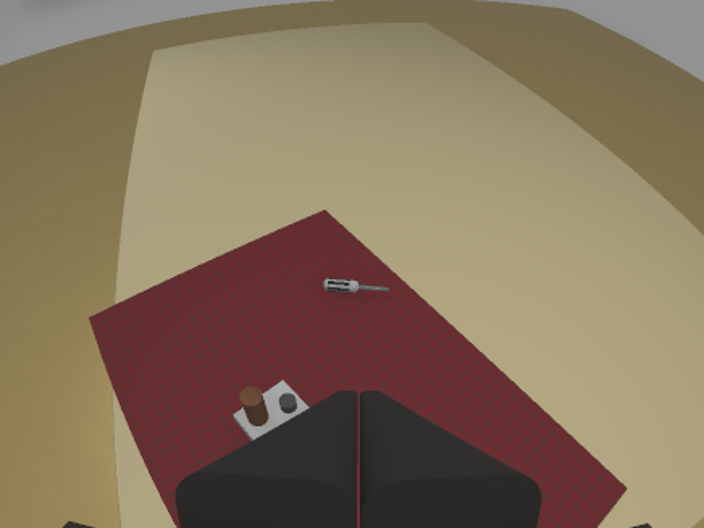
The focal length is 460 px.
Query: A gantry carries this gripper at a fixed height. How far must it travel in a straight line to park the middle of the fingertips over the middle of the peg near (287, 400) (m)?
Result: 0.144 meters
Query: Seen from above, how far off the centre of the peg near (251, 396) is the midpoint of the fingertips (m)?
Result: 0.146 meters
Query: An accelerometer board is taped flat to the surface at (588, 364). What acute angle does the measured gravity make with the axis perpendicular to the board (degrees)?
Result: 0 deg
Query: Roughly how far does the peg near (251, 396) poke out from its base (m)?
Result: 0.041 meters
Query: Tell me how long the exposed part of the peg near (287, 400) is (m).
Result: 0.011 meters
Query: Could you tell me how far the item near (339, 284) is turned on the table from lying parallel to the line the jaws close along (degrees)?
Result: 5 deg
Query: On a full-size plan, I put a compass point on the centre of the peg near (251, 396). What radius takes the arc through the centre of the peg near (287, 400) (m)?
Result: 0.031 meters
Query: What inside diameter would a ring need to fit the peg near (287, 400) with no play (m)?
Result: 0.016 meters
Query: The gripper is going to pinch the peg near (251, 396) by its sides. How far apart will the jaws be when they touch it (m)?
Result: 0.020 meters
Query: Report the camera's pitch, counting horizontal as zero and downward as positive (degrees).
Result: 45 deg
